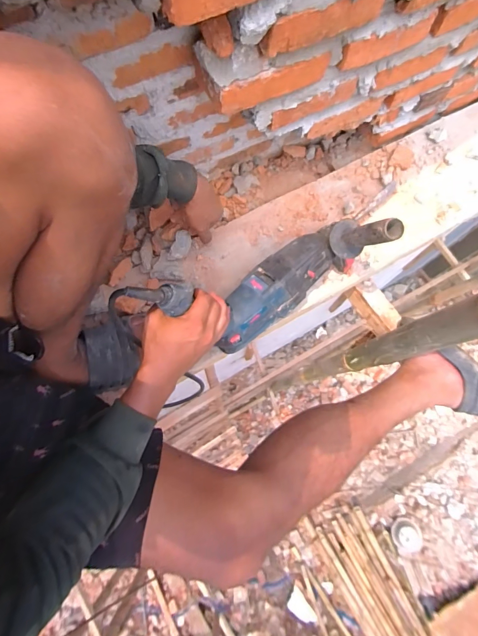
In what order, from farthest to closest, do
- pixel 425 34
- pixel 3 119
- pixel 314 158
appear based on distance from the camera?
pixel 314 158, pixel 425 34, pixel 3 119

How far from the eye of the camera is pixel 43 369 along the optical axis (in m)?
0.472

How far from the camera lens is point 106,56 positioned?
393 mm

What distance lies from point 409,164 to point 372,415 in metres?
0.526

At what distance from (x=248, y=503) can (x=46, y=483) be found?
0.769 feet

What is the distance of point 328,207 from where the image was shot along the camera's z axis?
0.679m

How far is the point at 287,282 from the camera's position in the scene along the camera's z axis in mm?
539

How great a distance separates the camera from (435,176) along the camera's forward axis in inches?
27.54

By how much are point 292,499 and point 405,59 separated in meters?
0.684

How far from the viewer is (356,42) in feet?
1.419

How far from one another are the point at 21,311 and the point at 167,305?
15.0 cm

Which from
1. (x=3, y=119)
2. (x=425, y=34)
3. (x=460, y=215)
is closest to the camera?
(x=3, y=119)

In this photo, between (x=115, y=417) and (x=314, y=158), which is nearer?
(x=115, y=417)

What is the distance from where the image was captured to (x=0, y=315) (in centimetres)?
34.2

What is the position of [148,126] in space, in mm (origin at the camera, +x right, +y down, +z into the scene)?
(-142, -303, 517)

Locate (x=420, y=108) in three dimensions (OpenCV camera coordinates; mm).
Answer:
(388, -448, 684)

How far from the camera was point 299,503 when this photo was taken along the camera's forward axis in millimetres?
482

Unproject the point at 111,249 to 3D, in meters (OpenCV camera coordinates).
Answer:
(-0.127, -0.071, 0.342)

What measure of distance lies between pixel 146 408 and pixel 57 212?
264mm

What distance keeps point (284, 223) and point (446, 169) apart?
379mm

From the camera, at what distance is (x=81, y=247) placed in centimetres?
29.0

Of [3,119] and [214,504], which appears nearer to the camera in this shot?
[3,119]
